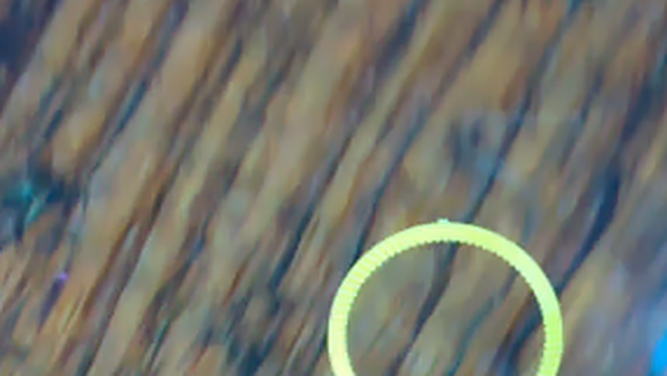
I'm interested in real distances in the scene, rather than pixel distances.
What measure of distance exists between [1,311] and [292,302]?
0.291ft

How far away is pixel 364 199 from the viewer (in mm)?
322

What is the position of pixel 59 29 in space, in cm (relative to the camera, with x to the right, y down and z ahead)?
(-8.1, -4.7, 33.0)

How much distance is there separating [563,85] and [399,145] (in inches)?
2.08

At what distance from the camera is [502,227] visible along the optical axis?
1.047 feet

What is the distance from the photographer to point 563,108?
12.37 inches

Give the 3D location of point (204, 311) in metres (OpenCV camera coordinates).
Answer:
(-0.039, 0.038, 0.330)

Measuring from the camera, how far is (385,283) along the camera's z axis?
12.87 inches

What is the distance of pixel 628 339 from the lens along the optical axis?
1.044 feet

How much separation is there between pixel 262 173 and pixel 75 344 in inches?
3.07

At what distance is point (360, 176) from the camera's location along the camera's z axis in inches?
12.67

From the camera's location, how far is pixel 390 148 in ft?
1.05

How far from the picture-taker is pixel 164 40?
1.070ft

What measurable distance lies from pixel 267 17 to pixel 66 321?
0.365ft

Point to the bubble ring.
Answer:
(448, 335)
